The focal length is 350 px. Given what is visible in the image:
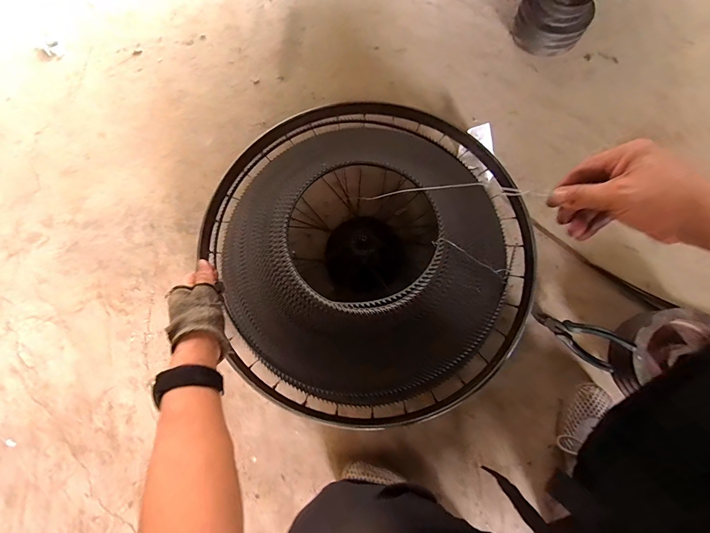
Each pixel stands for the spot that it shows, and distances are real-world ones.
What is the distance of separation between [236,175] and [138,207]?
0.818 feet

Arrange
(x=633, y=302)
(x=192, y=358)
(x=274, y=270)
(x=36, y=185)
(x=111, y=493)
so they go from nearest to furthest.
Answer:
(x=192, y=358)
(x=274, y=270)
(x=111, y=493)
(x=633, y=302)
(x=36, y=185)

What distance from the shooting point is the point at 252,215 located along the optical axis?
0.61 m

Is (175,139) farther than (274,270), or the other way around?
(175,139)

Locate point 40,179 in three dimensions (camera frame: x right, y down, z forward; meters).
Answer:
(-0.715, -0.196, 0.790)

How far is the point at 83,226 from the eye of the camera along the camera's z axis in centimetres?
75.8

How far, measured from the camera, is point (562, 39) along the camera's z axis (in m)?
0.76

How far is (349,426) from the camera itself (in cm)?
59.6

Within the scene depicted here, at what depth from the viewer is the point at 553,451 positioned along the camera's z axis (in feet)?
2.04

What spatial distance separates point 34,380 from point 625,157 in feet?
3.28

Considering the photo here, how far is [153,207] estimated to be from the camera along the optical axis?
2.498 ft

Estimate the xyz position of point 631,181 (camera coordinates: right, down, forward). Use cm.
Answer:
(24.6, -7.6, 31.0)

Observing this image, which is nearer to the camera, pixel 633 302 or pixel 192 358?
pixel 192 358

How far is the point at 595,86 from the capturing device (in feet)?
2.62

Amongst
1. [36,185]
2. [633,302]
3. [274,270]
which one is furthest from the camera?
[36,185]

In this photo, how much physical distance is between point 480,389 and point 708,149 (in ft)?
2.33

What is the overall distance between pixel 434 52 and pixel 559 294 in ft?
2.02

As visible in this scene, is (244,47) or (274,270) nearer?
(274,270)

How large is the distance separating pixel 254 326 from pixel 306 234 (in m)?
0.22

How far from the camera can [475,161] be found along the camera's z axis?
745 millimetres

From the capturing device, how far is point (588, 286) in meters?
0.69

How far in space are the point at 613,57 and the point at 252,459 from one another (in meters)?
1.16

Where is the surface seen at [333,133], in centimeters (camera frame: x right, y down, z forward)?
(-4.3, -26.3, 69.0)
